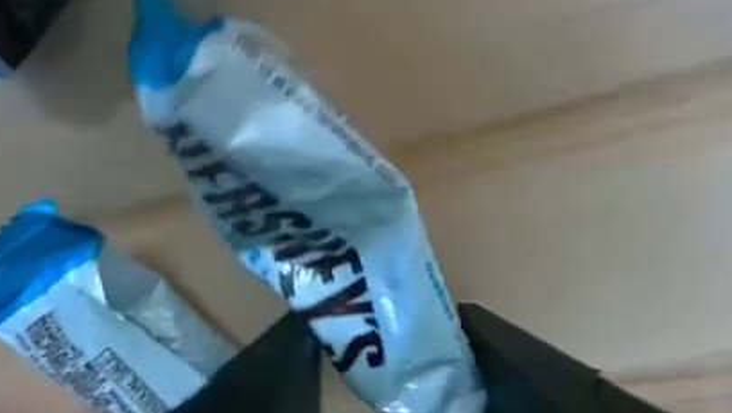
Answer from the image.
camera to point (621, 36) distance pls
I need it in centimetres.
9 centimetres

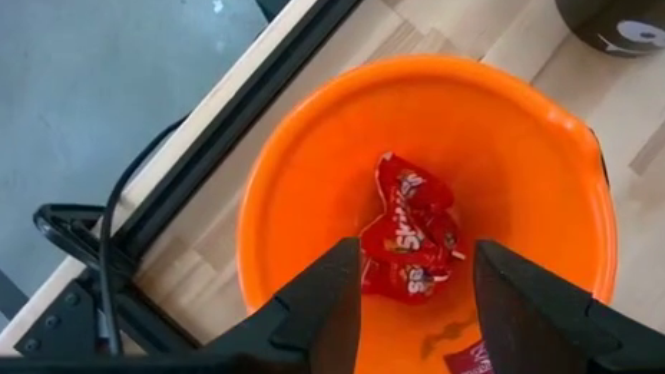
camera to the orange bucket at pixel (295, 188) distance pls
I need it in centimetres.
24 centimetres

